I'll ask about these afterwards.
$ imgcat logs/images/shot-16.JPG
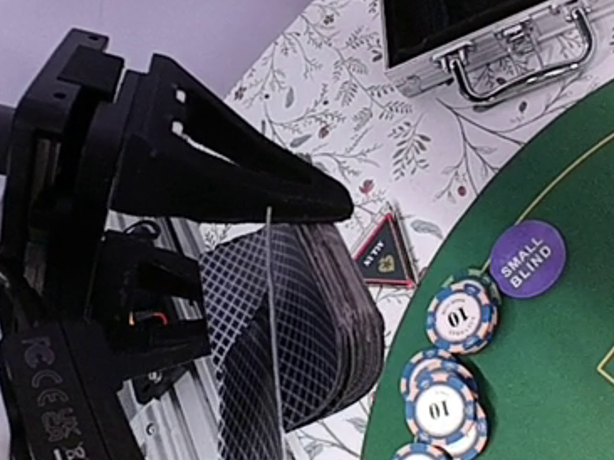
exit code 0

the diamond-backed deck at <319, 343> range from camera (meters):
0.15
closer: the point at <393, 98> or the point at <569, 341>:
point at <569, 341>
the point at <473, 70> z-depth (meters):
0.40
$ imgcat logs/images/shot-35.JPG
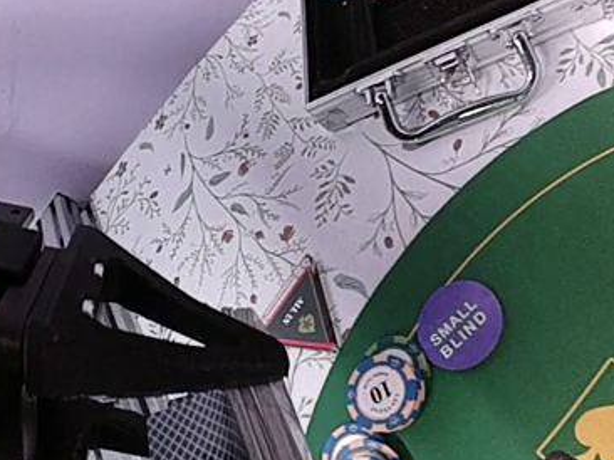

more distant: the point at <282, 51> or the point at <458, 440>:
point at <282, 51>
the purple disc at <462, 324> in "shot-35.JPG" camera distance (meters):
0.28
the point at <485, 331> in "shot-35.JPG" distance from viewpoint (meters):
0.27
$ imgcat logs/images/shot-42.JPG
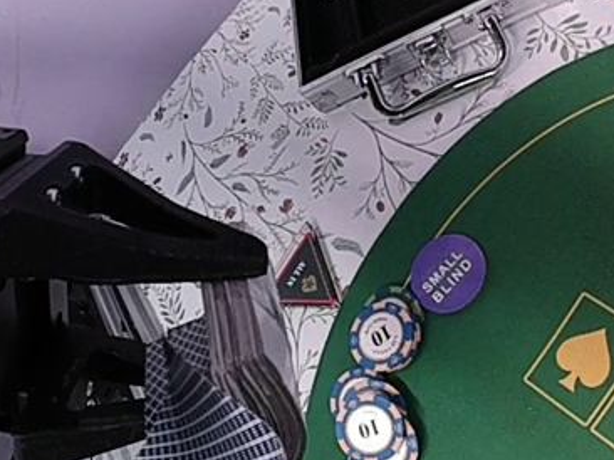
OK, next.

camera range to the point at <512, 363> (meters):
0.28
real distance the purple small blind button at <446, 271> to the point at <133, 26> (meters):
0.46
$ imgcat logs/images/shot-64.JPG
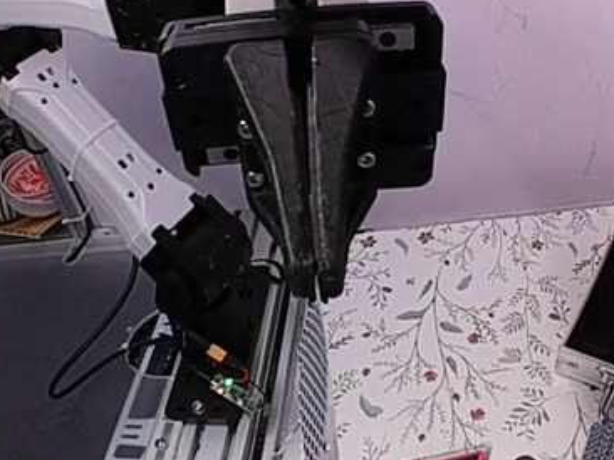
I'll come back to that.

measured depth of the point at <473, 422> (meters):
0.43
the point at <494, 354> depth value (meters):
0.48
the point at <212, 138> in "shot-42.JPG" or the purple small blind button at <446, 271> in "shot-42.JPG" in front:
purple small blind button at <446, 271> in "shot-42.JPG"
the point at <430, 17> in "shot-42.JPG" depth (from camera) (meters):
0.36
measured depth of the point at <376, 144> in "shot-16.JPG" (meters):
0.43
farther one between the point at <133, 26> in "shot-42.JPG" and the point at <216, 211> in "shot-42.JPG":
point at <133, 26> in "shot-42.JPG"
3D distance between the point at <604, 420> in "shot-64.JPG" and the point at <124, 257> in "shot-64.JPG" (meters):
0.57
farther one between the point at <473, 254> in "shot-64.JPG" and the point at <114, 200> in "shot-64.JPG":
point at <473, 254> in "shot-64.JPG"
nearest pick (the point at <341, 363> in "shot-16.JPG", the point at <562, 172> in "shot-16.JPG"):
point at <341, 363> in "shot-16.JPG"
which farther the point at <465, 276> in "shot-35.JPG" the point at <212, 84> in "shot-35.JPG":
point at <212, 84> in "shot-35.JPG"
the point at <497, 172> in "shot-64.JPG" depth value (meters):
0.66
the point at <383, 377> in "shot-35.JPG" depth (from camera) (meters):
0.28
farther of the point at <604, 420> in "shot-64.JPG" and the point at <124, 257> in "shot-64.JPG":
point at <124, 257> in "shot-64.JPG"
